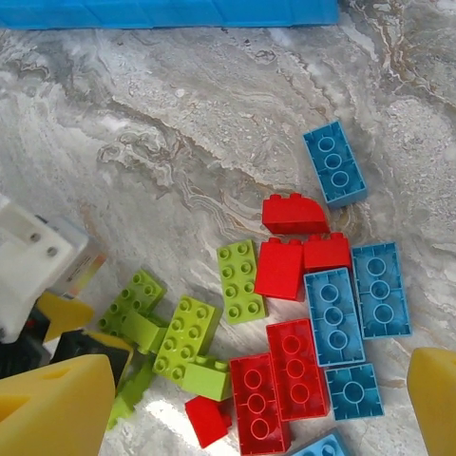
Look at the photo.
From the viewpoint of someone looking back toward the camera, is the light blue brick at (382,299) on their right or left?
left
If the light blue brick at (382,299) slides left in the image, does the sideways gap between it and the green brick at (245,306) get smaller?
yes
